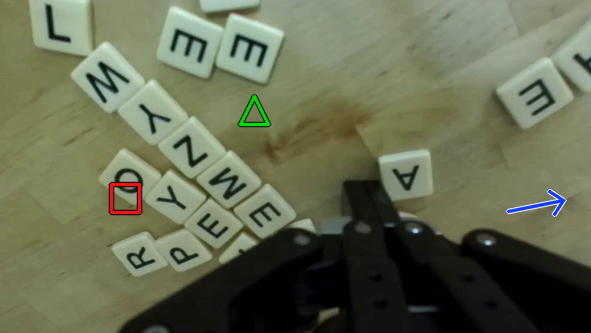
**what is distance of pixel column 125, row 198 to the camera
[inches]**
6.9 in from the camera.

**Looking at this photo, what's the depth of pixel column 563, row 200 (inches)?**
Approximately 6.9 in.

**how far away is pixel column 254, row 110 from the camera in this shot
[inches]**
It's about 6.3 in away.

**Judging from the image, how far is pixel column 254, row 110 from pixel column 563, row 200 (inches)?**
Looks like 4.9 in.

